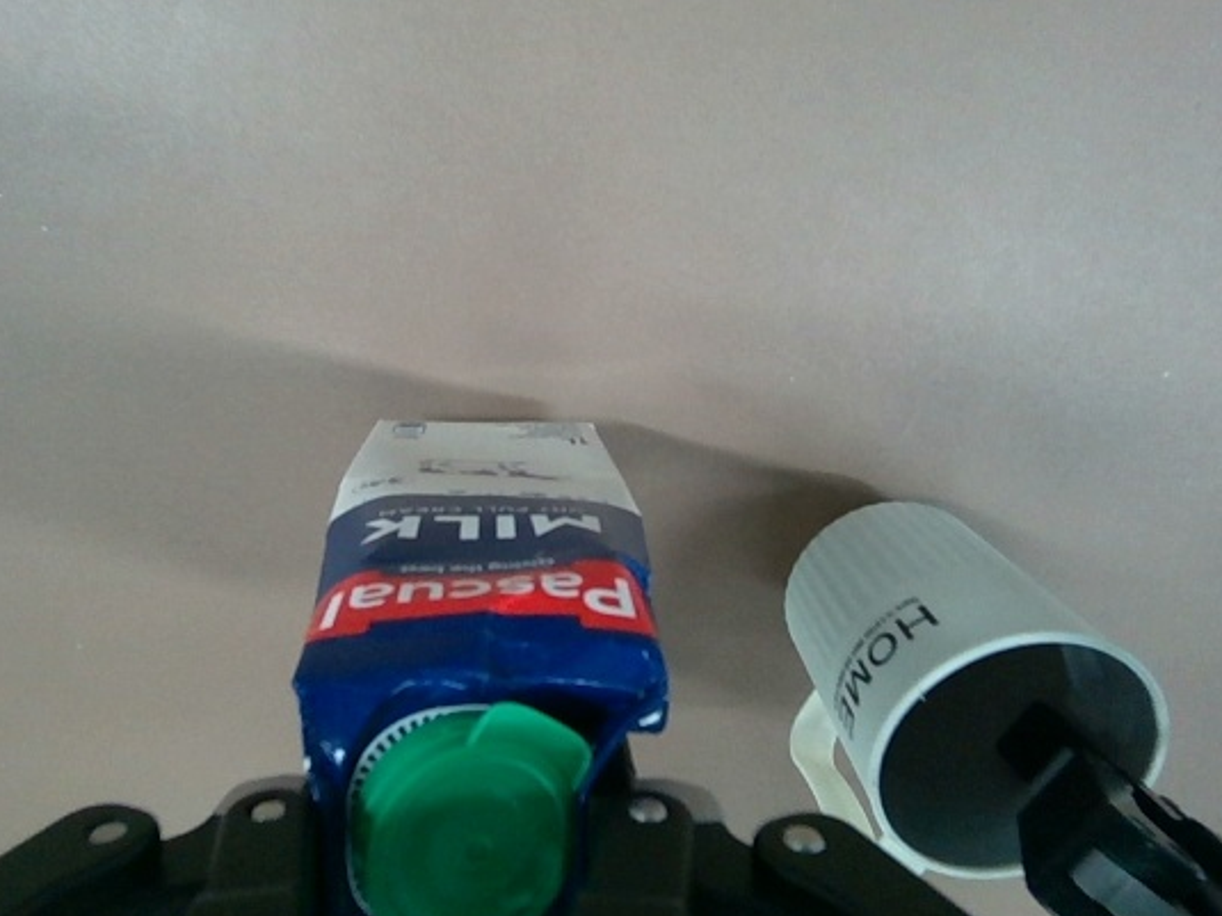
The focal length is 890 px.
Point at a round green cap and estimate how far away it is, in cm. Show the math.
Pixel: (467, 807)
Opposite edges: (351, 809), (570, 855)
Size in pixels = sqrt((570 - 351)**2 + (855 - 809)**2) = 224 px
True size ~ 2.9 cm
Distance from the camera = focal length * true size / size in pixels = 890 * 2.9 / 224 = 11.5 cm
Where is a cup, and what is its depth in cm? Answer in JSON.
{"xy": [928, 638], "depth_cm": 24.6}
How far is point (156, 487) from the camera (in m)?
0.342
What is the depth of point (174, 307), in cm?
32.4
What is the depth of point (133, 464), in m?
0.339
